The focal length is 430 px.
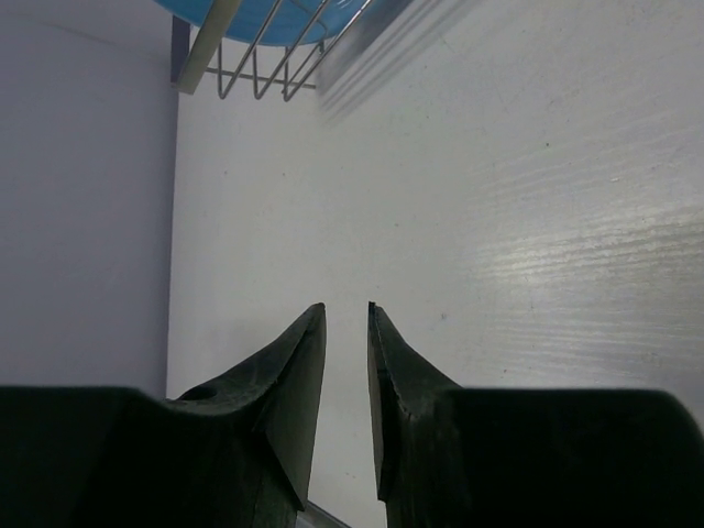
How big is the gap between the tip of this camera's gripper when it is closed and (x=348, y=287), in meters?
0.158

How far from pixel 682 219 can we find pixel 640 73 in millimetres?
56

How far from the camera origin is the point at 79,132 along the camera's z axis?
79.9cm

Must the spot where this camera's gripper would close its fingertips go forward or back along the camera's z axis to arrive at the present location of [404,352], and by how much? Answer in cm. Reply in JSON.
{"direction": "back", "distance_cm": 5.0}

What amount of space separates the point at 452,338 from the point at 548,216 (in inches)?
3.10

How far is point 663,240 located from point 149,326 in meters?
0.848

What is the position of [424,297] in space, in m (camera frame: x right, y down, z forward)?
(0.035, 0.020, 0.243)

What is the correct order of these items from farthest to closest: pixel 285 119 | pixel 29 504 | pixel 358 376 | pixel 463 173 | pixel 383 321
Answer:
1. pixel 285 119
2. pixel 358 376
3. pixel 463 173
4. pixel 383 321
5. pixel 29 504

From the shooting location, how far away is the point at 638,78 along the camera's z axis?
6.14 inches

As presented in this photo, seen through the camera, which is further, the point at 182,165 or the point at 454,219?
the point at 182,165

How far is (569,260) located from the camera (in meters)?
0.174

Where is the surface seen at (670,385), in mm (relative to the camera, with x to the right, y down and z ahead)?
(104, 41, 143)

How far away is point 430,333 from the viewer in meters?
0.237

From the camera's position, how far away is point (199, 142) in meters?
0.679

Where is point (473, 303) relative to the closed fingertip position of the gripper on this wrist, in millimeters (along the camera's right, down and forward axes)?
(61, 2, 65)

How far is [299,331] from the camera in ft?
0.378

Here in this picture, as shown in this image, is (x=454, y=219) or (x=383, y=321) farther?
(x=454, y=219)

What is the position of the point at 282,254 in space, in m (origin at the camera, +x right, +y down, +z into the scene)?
(-0.073, -0.007, 0.402)

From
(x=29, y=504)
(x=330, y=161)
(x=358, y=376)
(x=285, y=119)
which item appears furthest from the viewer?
(x=285, y=119)

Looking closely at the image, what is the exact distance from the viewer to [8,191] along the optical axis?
0.727 m

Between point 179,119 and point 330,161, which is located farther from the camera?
point 179,119

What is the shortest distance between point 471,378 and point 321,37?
0.834 feet

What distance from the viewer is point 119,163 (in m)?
0.828

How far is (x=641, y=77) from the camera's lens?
6.09 inches

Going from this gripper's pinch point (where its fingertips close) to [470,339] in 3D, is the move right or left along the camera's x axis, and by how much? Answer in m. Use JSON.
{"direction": "right", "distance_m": 0.060}

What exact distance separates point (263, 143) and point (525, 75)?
31.6 centimetres

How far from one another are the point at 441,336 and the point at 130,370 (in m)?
0.743
